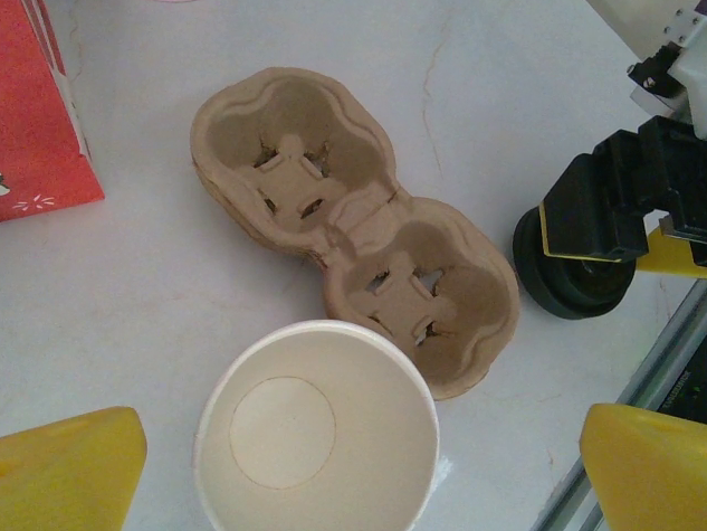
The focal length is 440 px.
Comparing the brown moulded-pulp two-cup carrier at (354, 226) with point (466, 125), the object at greater depth is point (466, 125).
Judging by eye, the red bag at (36, 107) is 17.7 cm from the camera.
Along the camera's viewing axis, point (534, 285) is 30.8 cm out.
The scene depth at the glossy white tabletop at (499, 97) is 39.3 cm.
The distance of point (629, 438) from the red bag at (36, 107) is about 22.6 cm.
The estimated depth of point (15, 428) from the camera is 21.8 cm.
